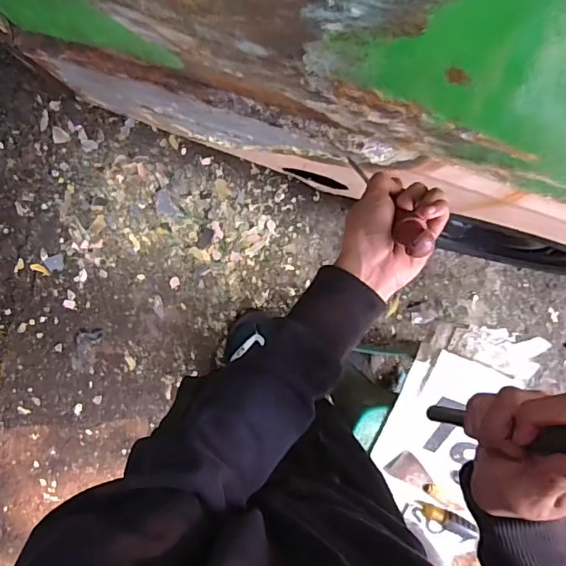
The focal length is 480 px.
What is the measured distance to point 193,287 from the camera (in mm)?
1264

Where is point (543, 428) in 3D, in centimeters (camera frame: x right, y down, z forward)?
(13.6, 8.3, 28.9)

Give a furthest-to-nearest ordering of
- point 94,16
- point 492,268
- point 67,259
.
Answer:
point 492,268 → point 67,259 → point 94,16

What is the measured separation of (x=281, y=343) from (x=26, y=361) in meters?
1.071

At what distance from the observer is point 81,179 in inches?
47.71

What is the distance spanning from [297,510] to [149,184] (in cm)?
103.1

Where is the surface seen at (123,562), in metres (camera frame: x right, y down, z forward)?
(-0.088, 0.154, 0.234)

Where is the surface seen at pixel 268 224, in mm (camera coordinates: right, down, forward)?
(-55, -142, 1292)

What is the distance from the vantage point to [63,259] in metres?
1.202

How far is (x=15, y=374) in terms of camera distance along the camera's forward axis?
1.176 m

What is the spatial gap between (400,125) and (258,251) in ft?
2.802

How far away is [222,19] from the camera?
0.328 m

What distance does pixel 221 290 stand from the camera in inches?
50.30

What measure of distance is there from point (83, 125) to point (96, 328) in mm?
531

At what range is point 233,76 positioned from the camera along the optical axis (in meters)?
0.440

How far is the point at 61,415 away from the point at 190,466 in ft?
3.520

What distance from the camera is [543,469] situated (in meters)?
0.282

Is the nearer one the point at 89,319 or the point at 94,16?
the point at 94,16

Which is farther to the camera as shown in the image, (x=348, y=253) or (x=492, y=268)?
(x=492, y=268)

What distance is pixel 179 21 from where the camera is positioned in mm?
345

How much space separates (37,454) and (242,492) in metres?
1.122

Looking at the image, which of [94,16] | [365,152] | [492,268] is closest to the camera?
[94,16]
